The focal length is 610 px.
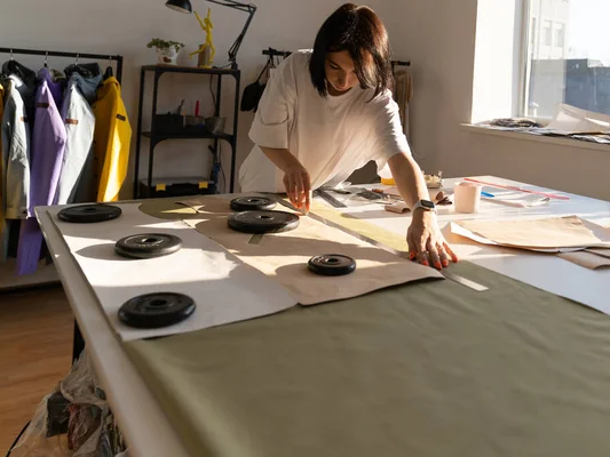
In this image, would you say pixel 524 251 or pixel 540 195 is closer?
pixel 524 251

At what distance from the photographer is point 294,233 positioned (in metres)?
1.38

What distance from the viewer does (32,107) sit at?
9.23ft

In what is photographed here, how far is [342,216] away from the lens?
5.30 ft

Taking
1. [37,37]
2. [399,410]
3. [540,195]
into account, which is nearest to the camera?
[399,410]

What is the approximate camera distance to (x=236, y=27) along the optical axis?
3476 millimetres

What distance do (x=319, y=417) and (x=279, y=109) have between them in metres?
1.28

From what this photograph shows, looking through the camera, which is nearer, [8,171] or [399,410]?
[399,410]

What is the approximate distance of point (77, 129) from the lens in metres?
2.85

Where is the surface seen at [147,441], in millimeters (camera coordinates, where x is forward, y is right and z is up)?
(627, -162, -219)

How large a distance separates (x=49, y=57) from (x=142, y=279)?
2.46 meters

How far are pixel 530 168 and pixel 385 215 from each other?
5.81 feet

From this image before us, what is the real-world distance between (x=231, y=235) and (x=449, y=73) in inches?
103

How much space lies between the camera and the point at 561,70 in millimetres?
3305

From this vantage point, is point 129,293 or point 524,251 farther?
point 524,251

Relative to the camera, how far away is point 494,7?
340 centimetres

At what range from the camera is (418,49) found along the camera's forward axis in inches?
149

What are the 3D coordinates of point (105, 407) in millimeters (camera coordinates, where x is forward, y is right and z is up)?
(1155, -375, -337)

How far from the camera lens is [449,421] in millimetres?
642

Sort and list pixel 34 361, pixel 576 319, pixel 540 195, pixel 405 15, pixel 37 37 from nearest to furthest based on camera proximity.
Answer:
pixel 576 319 → pixel 540 195 → pixel 34 361 → pixel 37 37 → pixel 405 15

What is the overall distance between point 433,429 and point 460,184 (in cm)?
119

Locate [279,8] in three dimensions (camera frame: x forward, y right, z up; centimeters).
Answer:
(359, -15, 130)

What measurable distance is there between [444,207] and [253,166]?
692 millimetres
